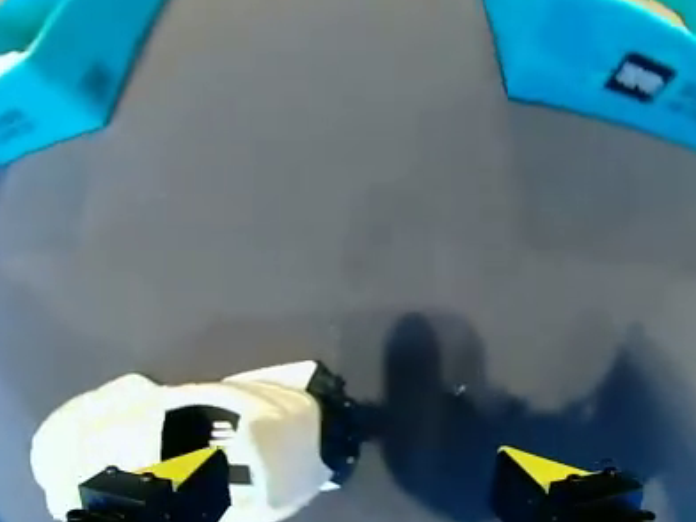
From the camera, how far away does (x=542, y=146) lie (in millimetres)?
279

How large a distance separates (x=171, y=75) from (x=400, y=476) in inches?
17.26

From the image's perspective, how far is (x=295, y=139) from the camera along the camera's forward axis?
300 millimetres

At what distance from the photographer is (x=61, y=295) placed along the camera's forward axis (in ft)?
0.969

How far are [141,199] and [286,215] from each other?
5.77 inches

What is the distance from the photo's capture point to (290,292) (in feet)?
0.888

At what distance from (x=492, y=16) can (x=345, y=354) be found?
0.354 meters

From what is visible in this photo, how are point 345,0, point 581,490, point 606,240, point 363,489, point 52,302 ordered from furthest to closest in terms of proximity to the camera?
point 345,0 > point 52,302 > point 606,240 > point 363,489 > point 581,490

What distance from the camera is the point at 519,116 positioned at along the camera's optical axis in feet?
0.943

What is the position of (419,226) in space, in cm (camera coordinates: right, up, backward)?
(5.3, 2.6, -27.2)

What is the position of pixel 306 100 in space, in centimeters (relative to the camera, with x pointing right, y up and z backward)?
(-3.7, 14.3, -30.8)

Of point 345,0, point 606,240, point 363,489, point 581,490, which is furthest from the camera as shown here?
point 345,0

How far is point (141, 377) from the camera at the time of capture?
10.37 inches

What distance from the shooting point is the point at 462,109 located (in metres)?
0.293

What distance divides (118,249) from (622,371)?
446 mm

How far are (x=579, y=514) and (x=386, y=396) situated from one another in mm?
197

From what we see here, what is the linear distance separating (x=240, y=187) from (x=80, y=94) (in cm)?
22.1

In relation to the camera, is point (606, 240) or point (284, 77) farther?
point (284, 77)

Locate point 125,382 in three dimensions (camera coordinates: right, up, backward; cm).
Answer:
(-18.7, -9.4, -25.9)

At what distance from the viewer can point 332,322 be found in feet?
0.861

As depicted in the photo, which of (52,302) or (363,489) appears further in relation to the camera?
(52,302)

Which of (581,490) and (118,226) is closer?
(581,490)

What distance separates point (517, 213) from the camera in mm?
268
